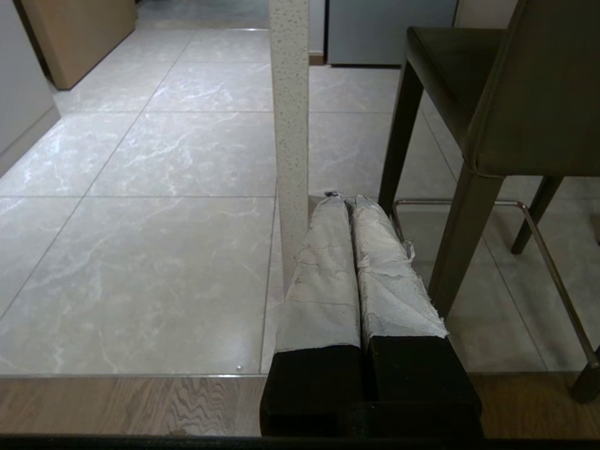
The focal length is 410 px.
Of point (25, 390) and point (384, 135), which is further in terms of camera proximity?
point (384, 135)

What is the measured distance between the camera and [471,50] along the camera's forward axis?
64.8 centimetres

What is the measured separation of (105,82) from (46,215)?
1027mm

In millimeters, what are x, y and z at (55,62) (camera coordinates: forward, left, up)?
(1833, 1093, 728)

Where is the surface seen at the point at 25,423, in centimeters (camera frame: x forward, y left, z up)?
(76.9, 52.1, -37.7)

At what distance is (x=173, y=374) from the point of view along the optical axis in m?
0.835

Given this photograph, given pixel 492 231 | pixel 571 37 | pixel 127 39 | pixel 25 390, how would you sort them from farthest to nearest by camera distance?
1. pixel 127 39
2. pixel 492 231
3. pixel 25 390
4. pixel 571 37

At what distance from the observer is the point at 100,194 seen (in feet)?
4.259

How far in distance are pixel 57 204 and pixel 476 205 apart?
1.240 m

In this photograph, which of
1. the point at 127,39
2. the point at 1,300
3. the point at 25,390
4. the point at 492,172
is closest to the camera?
the point at 492,172

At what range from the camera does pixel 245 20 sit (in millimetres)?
2755

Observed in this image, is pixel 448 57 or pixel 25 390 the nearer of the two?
pixel 448 57

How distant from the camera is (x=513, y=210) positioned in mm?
1243

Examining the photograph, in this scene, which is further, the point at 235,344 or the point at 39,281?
the point at 39,281

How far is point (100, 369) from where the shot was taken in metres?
0.845

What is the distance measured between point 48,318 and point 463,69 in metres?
1.002

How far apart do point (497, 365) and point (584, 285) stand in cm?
38.2

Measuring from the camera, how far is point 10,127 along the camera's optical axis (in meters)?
1.418

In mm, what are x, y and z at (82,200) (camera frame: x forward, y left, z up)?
(1275, 678, 76)

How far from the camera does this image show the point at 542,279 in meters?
1.030

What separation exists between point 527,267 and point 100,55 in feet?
7.425

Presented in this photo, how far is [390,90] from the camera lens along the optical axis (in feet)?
6.347

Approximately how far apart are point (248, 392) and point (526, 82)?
71.2 cm
